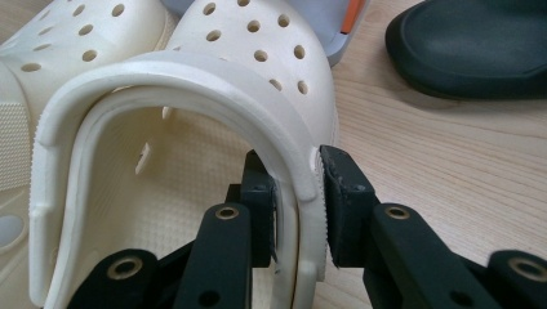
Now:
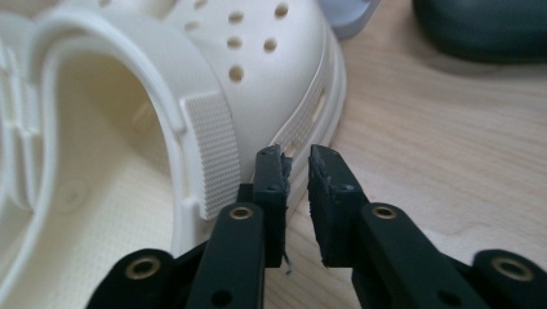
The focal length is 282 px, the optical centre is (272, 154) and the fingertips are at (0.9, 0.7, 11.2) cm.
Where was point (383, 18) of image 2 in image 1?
[358, 50]
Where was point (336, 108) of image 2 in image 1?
[333, 140]
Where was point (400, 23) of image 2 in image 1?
[374, 57]
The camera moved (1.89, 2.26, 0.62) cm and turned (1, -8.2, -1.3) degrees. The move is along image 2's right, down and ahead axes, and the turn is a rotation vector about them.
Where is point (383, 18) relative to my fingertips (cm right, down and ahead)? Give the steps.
Match in image 1: (358, 50)
Lens distortion: small
With the camera's turn undone = (358, 50) rotated by (-1, 8.2, 1.3) degrees = (406, 52)
Disparity in y = 52 - 18 = 34 px
Pixels from centre = 52 - 154 = -102 px
Depth = (focal length × move down - pixels from centre × move ahead) / disparity = (282 × 2.26 - (-102) × 0.62) / 34 = (637.32 - (-63.24)) / 34 = 700.56 / 34 = 20.6 cm
Right of the camera = (x - centre x) × depth / focal length = (383 - 272) × 20.6 / 282 = 8.1 cm
Down from the camera = (y - centre y) × depth / focal length = (18 - 154) × 20.6 / 282 = -9.9 cm
From the fingertips = (right, down, depth) - fingertips = (8.1, -9.9, 20.6) - (0.9, 0.7, 11.2) = (7.2, -10.6, 9.4) cm
Would closing now pinch that exact spot? no
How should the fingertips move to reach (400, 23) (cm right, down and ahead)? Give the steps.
Match in image 1: (374, 57)
Lens distortion: small
With the camera's turn undone = (374, 57) rotated by (-1, 8.2, 1.3) degrees = (424, 59)
Disparity in y = 59 - 23 = 36 px
Pixels from centre = 59 - 154 = -95 px
Depth = (focal length × move down - pixels from centre × move ahead) / disparity = (282 × 2.26 - (-95) × 0.62) / 36 = (637.32 - (-58.9)) / 36 = 696.22 / 36 = 19.3 cm
Right of the camera = (x - centre x) × depth / focal length = (400 - 272) × 19.3 / 282 = 8.8 cm
Down from the camera = (y - centre y) × depth / focal length = (23 - 154) × 19.3 / 282 = -9.0 cm
From the fingertips = (right, down, depth) - fingertips = (8.8, -9.0, 19.3) - (0.9, 0.7, 11.2) = (7.9, -9.7, 8.1) cm
Would closing now pinch that exact spot? no
